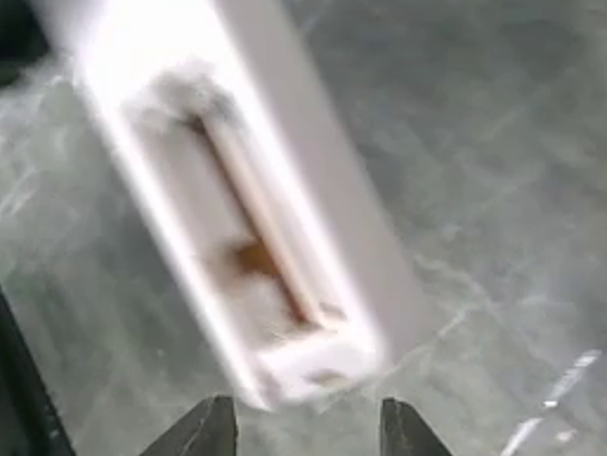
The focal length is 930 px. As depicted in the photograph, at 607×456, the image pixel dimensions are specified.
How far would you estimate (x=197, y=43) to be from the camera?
151 mm

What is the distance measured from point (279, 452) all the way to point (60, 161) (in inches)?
7.07

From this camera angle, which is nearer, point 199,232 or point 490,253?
point 199,232

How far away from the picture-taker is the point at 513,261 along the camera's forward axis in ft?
0.729

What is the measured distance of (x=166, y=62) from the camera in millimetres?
156

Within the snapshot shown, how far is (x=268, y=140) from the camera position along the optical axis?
0.488ft

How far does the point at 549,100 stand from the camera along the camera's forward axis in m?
0.216

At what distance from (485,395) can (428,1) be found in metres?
0.103

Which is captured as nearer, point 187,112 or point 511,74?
point 187,112

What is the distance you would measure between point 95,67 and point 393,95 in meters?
0.109

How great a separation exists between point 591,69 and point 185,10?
3.97 inches

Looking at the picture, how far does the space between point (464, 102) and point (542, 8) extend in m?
0.030

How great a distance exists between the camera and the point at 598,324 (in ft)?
0.669

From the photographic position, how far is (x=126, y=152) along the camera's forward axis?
16.6 cm

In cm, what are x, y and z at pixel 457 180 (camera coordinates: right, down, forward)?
(3.9, -1.2, 23.6)

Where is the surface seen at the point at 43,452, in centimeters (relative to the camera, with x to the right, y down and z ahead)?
(-11.4, 9.9, 40.6)

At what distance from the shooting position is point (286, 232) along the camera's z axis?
15.4 centimetres

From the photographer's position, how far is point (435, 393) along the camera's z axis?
0.239 meters

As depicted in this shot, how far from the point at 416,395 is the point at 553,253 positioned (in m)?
0.057

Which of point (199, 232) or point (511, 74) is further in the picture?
point (511, 74)

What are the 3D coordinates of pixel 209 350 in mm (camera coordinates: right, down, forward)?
(-32, 42, 318)
